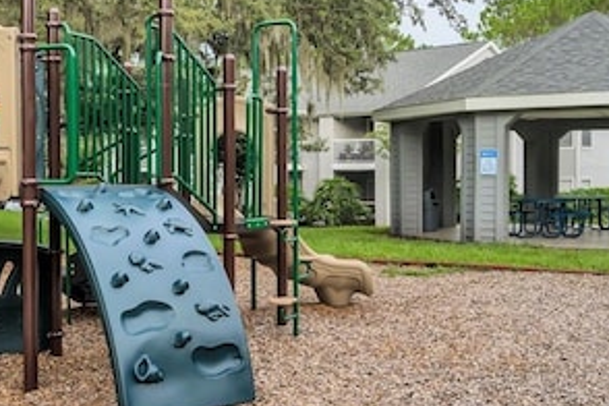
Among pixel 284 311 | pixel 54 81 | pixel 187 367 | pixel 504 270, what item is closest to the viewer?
pixel 187 367

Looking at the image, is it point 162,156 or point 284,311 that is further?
point 284,311

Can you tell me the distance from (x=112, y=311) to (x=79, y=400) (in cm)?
73

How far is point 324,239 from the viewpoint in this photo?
15.3 meters

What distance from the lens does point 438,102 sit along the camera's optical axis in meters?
14.5

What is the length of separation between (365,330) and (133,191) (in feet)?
8.47

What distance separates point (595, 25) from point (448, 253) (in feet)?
21.4

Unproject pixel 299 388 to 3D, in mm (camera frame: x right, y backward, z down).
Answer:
(-44, -4851, 1065)

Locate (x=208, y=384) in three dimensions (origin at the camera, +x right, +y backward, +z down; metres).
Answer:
(-0.50, -4.23, 0.92)

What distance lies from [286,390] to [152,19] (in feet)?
8.48

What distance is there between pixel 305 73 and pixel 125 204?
11.1m

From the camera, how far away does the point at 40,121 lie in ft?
17.1

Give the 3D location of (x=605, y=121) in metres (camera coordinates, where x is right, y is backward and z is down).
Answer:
(6.48, -19.04, -1.82)

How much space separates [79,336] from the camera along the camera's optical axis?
6.30 m

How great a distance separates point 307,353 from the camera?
229 inches

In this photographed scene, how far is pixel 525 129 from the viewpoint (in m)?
19.3

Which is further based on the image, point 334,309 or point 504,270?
point 504,270

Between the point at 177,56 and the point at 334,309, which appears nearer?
the point at 177,56

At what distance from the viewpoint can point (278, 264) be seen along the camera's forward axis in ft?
21.8

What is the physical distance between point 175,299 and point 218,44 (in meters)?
11.3

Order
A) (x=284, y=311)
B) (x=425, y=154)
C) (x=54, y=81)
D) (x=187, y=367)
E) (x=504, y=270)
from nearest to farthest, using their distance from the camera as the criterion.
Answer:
(x=187, y=367), (x=54, y=81), (x=284, y=311), (x=504, y=270), (x=425, y=154)

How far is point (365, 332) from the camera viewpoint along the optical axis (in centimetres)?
664

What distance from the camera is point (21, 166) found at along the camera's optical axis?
4.59 metres
